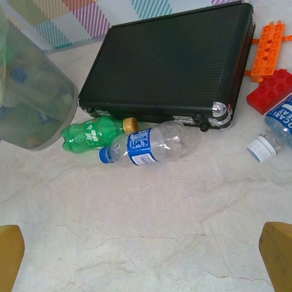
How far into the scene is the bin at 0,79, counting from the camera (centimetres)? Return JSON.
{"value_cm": 40.6}
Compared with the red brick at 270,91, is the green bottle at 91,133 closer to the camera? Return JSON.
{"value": false}
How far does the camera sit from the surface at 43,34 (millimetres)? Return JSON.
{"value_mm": 731}
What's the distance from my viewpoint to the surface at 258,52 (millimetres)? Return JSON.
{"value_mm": 379}
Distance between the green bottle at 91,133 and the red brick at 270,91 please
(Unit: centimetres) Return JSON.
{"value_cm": 29.5}
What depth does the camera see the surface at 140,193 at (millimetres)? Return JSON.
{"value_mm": 402}
